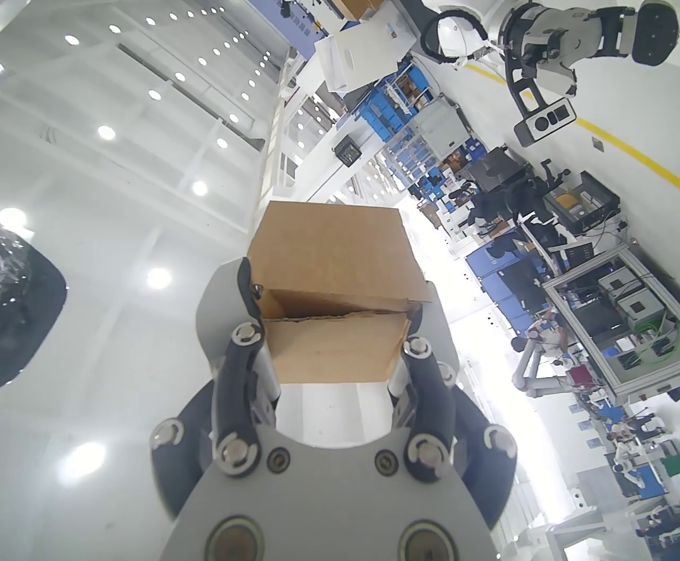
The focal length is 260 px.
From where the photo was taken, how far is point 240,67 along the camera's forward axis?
869.3 centimetres

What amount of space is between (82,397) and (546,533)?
11111mm

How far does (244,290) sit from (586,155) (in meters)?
3.33

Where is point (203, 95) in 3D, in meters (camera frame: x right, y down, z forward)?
(-3.921, -5.773, 7.428)

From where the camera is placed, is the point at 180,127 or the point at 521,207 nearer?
the point at 521,207

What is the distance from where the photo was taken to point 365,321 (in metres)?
0.11

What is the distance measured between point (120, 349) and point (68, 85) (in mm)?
6141

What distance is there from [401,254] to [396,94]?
26.041ft

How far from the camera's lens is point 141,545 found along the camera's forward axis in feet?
14.44

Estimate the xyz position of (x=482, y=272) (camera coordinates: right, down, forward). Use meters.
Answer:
(3.921, -0.298, 6.517)

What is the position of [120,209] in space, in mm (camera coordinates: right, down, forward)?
(-4864, -1720, 5611)

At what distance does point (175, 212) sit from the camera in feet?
21.05

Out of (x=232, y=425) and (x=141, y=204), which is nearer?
(x=232, y=425)

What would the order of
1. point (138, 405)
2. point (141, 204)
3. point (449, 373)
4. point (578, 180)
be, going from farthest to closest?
point (141, 204), point (138, 405), point (578, 180), point (449, 373)

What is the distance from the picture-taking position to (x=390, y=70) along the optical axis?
3.252 feet

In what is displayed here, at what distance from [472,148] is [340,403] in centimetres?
746.2

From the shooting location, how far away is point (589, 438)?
5.66m

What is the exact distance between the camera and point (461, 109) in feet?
16.62

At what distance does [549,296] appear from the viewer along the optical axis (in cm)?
260.4

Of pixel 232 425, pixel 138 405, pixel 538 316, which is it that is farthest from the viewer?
pixel 138 405

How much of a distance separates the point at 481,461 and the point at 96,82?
30.611 feet

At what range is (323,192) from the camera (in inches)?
319.53
